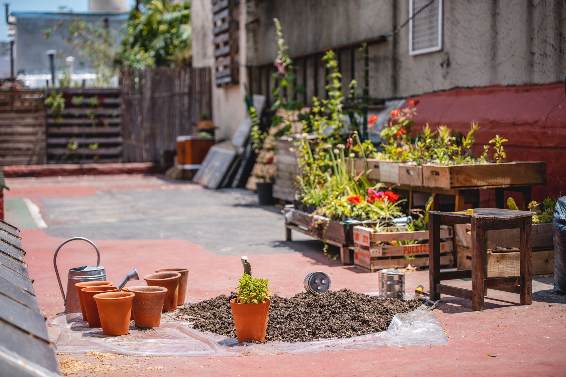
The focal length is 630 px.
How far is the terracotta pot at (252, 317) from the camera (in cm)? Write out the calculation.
Endpoints: (242, 297), (242, 342)
Physical size ~ 30.8 cm
Size in the image = 342 - 297 = 45 px
Depth = focal length * physical size / size in the image = 630 * 30.8 / 45 = 431.2 cm
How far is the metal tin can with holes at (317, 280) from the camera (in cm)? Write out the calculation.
Endpoints: (303, 282), (330, 282)
Physical size ~ 23.5 cm
Size in the image = 330 - 303 = 27 px
Depth = focal length * physical size / size in the image = 630 * 23.5 / 27 = 548.3 cm
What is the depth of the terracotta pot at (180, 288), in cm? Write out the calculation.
Endpoints: (177, 268), (177, 305)
Physical size ~ 32.3 cm
Size in the image = 305 - 268 = 37 px
Depth = focal length * physical size / size in the image = 630 * 32.3 / 37 = 550.0 cm
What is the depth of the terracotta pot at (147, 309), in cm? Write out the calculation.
Endpoints: (147, 285), (147, 328)
Physical size ~ 31.4 cm
Size in the image = 328 - 285 = 43 px
Depth = focal length * physical size / size in the image = 630 * 31.4 / 43 = 460.0 cm
